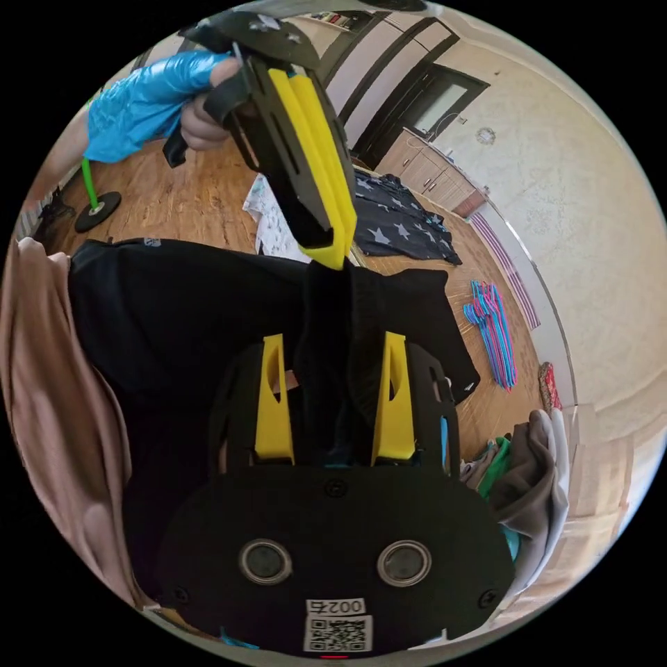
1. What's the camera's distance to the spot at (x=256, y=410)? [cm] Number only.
7.0
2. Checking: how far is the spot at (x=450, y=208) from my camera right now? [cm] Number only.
115.9
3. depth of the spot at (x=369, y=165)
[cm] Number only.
204.4
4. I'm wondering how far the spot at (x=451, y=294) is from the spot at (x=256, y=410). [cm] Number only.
56.8
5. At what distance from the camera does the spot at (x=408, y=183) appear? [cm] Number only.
135.8
